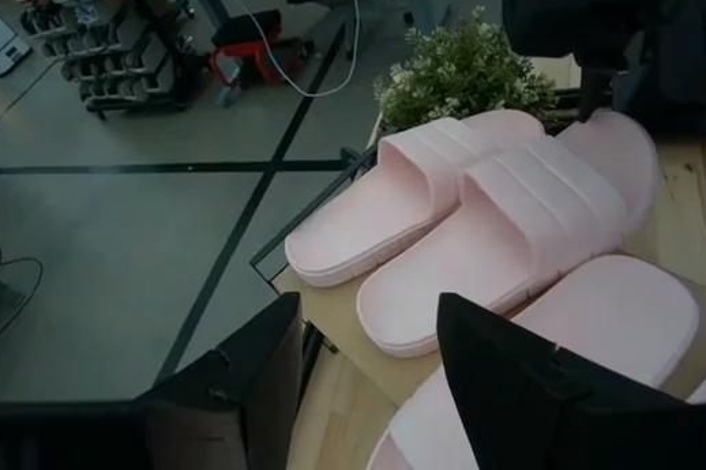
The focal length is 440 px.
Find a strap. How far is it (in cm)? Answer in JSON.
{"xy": [560, 202], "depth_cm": 30.7}
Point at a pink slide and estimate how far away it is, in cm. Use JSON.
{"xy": [365, 226], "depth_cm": 38.8}
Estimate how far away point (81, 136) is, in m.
3.17
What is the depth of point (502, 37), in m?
0.45
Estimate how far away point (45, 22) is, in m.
2.53
